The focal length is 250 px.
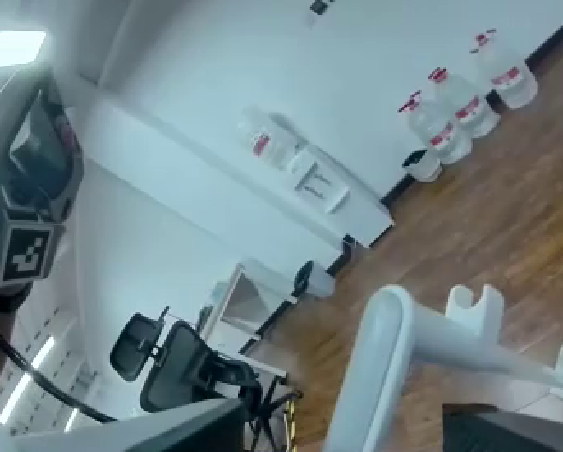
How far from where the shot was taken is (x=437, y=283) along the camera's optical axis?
1.014m

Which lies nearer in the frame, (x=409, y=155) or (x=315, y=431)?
(x=315, y=431)

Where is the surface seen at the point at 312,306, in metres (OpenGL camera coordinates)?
(0.271, -0.729, -2.165)

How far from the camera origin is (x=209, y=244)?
8.080 ft

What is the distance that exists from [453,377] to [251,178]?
6.210 feet

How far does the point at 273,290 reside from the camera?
8.436 feet

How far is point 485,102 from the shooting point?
1.256 metres

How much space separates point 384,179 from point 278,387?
6.391 ft

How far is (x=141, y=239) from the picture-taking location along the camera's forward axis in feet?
8.393

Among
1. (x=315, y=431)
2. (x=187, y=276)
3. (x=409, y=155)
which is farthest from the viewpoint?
(x=187, y=276)

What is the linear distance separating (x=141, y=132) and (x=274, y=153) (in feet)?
3.416

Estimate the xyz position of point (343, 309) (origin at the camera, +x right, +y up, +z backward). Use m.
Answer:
(0.436, -0.592, -1.653)

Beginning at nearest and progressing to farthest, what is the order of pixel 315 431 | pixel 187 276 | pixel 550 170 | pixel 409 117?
pixel 550 170 < pixel 315 431 < pixel 409 117 < pixel 187 276

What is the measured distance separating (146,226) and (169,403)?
1.837 meters

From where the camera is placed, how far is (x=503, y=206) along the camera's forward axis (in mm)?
893

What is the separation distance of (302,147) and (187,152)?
0.834m

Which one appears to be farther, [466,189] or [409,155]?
[409,155]

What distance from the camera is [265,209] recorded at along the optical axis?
1.961m

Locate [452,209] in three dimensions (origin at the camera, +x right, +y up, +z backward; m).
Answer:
(0.956, 0.136, -1.219)

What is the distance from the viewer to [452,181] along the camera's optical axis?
4.459 feet

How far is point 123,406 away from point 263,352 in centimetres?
395.8

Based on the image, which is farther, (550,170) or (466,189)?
(466,189)

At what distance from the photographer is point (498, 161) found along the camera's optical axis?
107.5 centimetres
